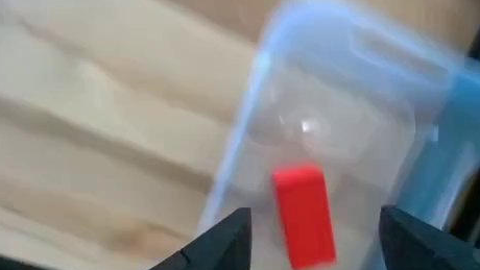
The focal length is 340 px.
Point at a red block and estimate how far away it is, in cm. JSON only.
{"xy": [304, 216], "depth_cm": 20.8}
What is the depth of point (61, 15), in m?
0.194
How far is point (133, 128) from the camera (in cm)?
21.2
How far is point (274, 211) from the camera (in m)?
0.238
